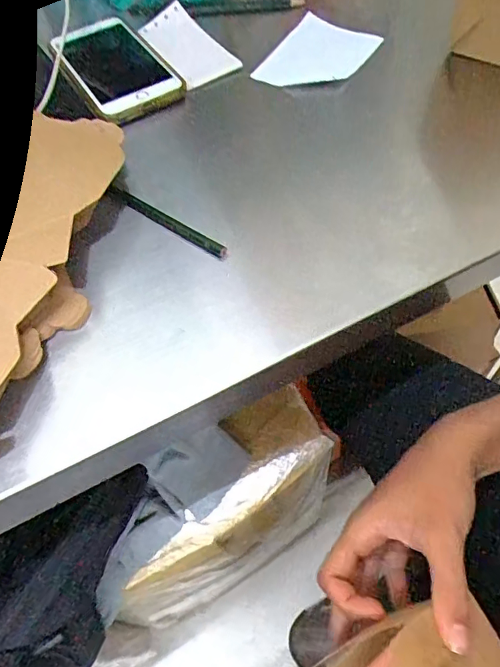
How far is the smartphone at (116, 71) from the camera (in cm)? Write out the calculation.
Opposite edges: (74, 30), (152, 112)
Real span across the line of sight ≈ 10.6 cm
Apparent span = √((152 − 74)² + (112 − 30)²) = 113 px
Focal length ≈ 500 px
Depth = focal length × real span ÷ apparent span = 500 × 10.6 ÷ 113 = 46.9 cm
